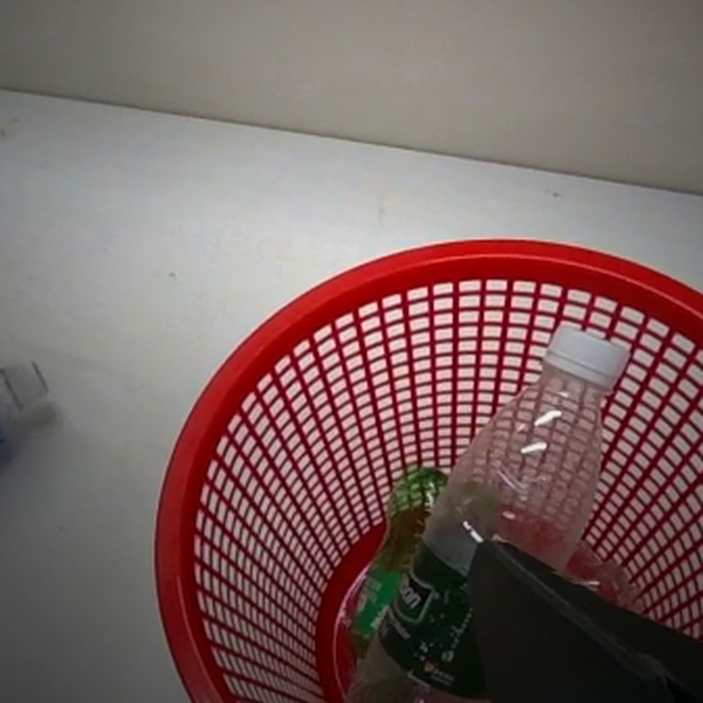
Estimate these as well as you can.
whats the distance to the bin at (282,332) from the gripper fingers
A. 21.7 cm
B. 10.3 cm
A
